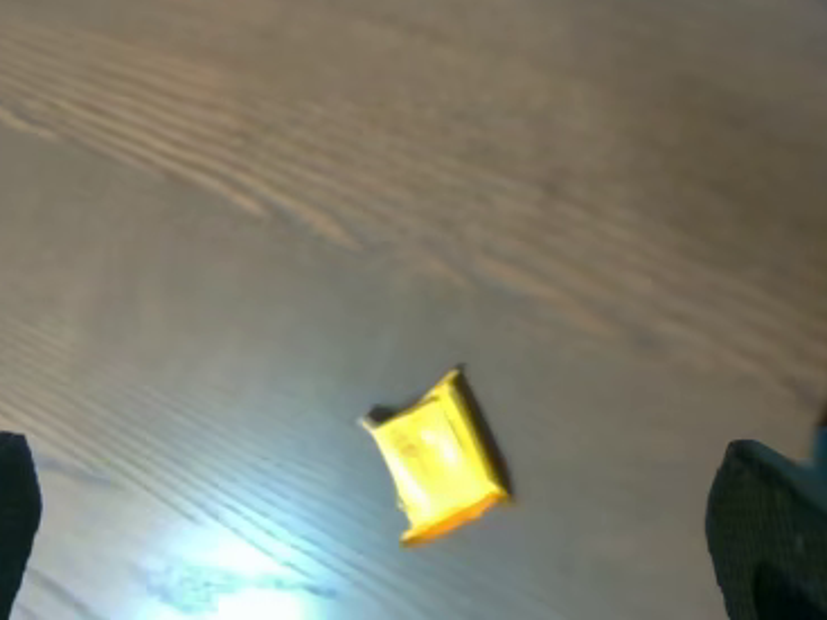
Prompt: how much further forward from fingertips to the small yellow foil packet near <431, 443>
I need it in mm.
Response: 219 millimetres ahead.

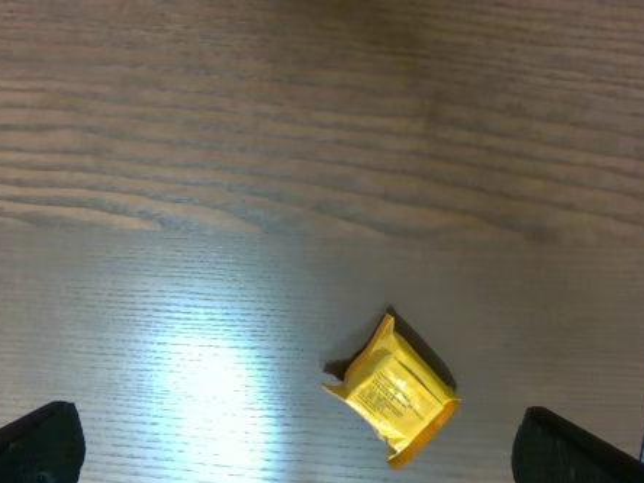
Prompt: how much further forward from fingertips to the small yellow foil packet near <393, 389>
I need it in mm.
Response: 144 millimetres ahead.

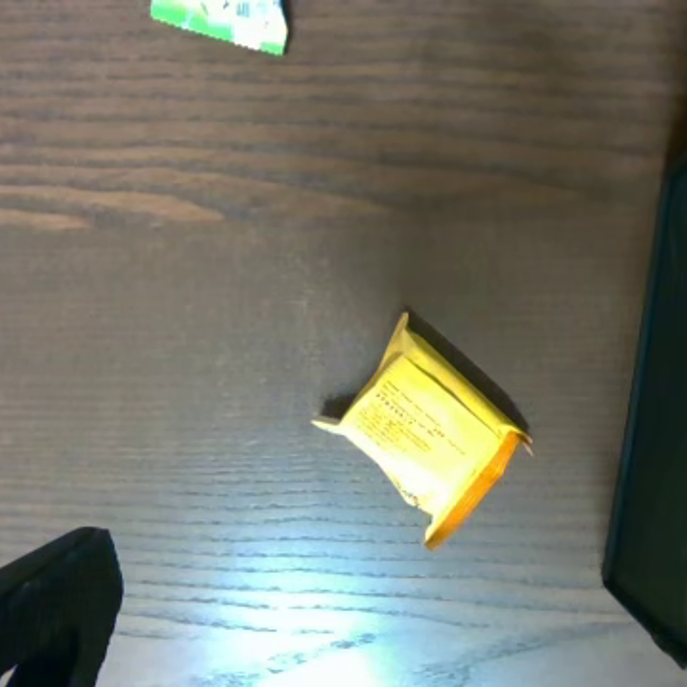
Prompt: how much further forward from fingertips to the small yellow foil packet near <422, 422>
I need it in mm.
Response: 132 millimetres ahead.

